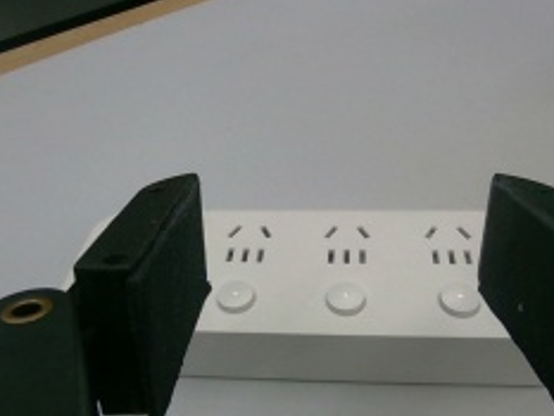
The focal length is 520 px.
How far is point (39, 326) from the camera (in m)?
0.07
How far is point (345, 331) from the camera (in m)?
0.19
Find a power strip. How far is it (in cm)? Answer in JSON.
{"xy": [345, 300], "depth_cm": 19.5}
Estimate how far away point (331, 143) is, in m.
0.33
